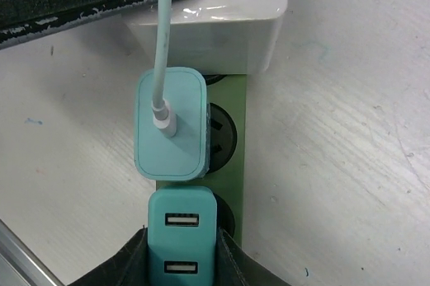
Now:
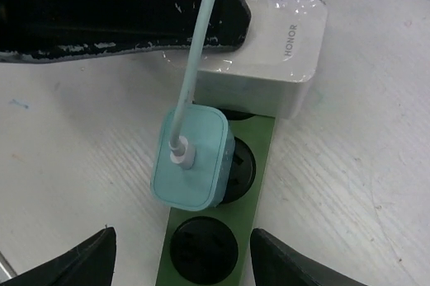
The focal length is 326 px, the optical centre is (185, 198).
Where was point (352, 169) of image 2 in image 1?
[373, 119]
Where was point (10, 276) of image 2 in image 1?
[54, 284]
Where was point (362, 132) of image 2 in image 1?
[378, 77]
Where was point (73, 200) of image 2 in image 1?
[97, 203]
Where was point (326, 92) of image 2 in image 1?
[330, 43]
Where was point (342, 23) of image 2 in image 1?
out of view
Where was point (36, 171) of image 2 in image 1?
[59, 181]
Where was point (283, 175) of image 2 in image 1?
[298, 140]
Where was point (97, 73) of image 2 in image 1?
[97, 76]
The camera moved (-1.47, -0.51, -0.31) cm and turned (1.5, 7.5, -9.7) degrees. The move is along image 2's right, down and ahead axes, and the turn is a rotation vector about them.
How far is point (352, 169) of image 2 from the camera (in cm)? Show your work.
Match in image 1: (373, 119)
Lens distortion: small
Without the rotation = (373, 119) rotated by (-1.5, -7.5, 9.7) degrees = (328, 160)
Shift in x = 328 - 352 = -24 px
Pixels from centre = 328 - 185 = 143 px
Depth = (focal length * move right - pixels from centre * move ahead) / shift = (326 * (-1.47) - 143 * (-0.31)) / (-24) = (-479.22 - (-44.33)) / (-24) = -434.89 / (-24) = 18.1 cm
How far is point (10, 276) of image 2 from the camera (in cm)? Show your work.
Match in image 1: (54, 284)
Lens distortion: small
Without the rotation = (54, 284) rotated by (-1.5, -7.5, 9.7) degrees = (-14, 270)
Shift in x = -14 - 10 = -24 px
Pixels from centre = -14 - 185 = -199 px
Depth = (focal length * move right - pixels from centre * move ahead) / shift = (326 * (-1.47) - (-199) * (-0.31)) / (-24) = (-479.22 - 61.69) / (-24) = -540.91 / (-24) = 22.5 cm
